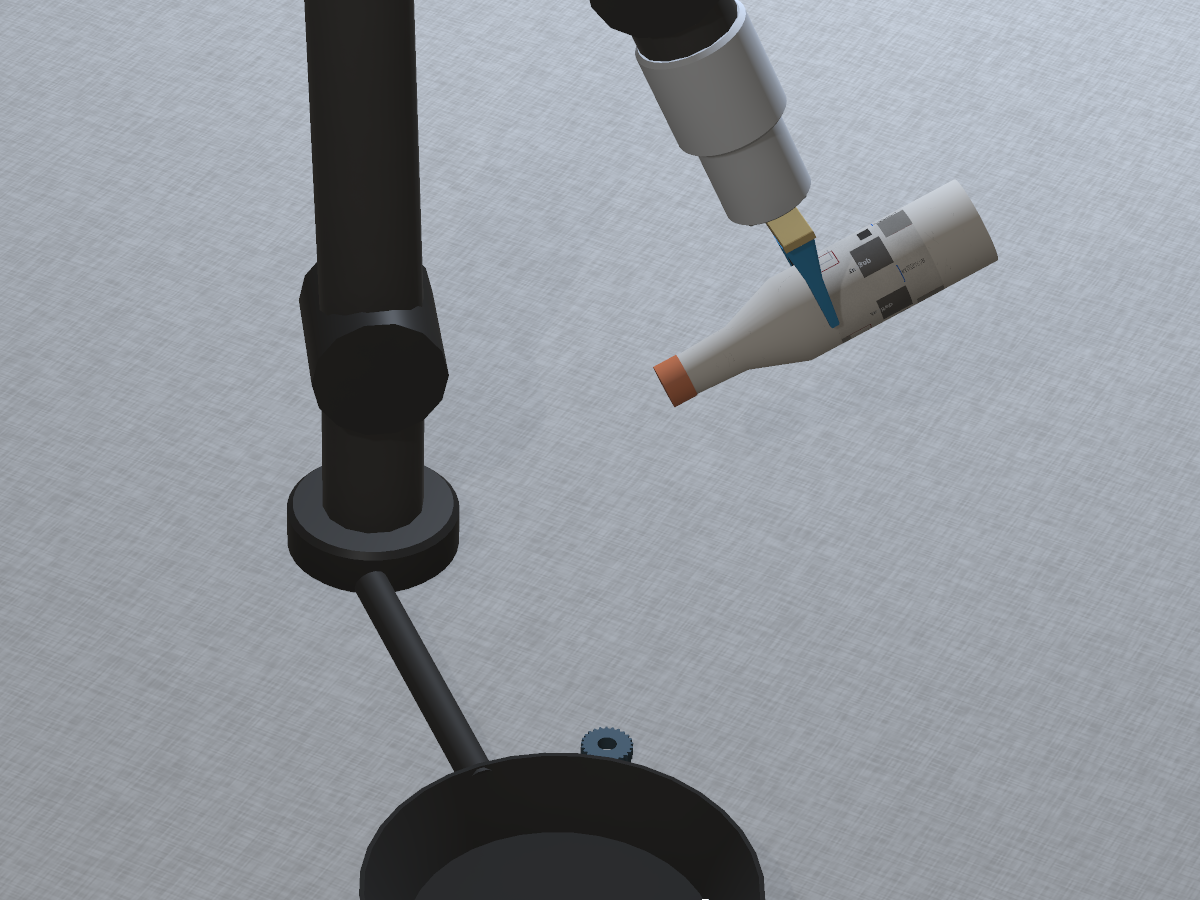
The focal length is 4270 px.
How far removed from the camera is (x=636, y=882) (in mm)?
2586

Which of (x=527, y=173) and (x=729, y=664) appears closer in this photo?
(x=729, y=664)

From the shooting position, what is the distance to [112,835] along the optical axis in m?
2.61

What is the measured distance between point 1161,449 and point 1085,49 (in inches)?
20.90

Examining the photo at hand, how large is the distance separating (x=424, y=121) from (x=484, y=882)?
0.86 m

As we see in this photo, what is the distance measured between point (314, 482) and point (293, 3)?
2.231 feet

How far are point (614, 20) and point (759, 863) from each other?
1.702ft

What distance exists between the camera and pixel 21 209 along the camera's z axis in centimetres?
316.0

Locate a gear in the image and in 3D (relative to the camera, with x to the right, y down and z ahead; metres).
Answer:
[608, 741], at (0.005, 0.183, 2.687)

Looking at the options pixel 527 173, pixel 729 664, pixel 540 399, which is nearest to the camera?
pixel 729 664

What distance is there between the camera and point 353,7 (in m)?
2.56

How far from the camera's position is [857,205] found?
3198mm

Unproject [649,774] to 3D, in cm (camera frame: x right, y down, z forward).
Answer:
(3.0, 19.8, 260.6)

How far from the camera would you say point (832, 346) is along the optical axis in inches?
109.28

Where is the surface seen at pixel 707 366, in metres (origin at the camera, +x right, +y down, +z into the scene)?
(0.070, -0.054, 2.769)

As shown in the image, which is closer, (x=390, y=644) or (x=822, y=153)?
(x=390, y=644)

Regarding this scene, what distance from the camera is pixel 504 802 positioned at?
102.85 inches

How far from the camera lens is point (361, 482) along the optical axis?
278.0 centimetres
